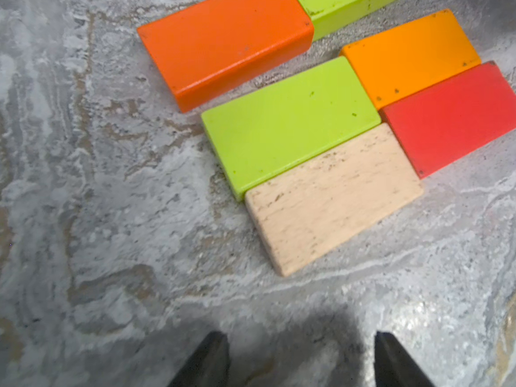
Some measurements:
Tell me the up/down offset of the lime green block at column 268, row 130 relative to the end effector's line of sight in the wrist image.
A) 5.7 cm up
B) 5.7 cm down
A)
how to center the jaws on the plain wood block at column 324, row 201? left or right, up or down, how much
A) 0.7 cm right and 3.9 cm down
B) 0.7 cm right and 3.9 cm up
B)
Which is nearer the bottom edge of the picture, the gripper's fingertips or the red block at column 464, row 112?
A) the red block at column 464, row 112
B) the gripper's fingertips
B)
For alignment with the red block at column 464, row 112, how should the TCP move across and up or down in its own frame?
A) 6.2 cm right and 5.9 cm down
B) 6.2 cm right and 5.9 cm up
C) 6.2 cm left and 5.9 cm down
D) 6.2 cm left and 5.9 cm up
B)
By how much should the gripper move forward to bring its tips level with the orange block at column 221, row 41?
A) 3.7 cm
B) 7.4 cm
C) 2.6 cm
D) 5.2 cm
D)
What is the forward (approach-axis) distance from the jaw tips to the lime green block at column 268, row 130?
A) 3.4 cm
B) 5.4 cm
A)
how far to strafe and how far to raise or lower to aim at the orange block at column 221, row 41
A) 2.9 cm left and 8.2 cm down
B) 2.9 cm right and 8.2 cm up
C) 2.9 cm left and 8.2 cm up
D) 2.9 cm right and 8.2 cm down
C)
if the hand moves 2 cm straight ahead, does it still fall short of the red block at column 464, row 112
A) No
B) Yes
B)
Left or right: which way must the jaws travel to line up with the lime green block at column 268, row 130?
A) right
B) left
B)
